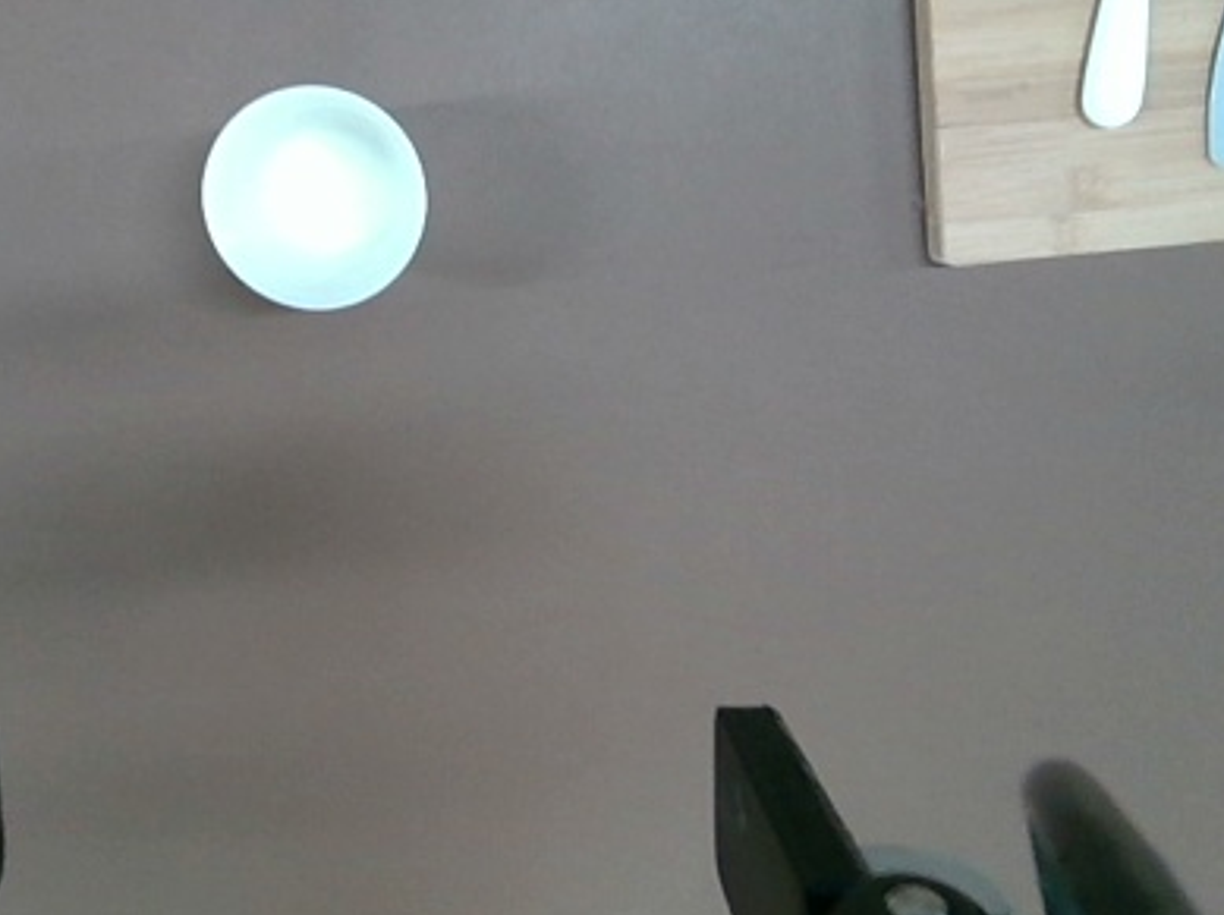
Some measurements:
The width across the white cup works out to 7.6 centimetres.
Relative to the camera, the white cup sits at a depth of 43.8 centimetres.
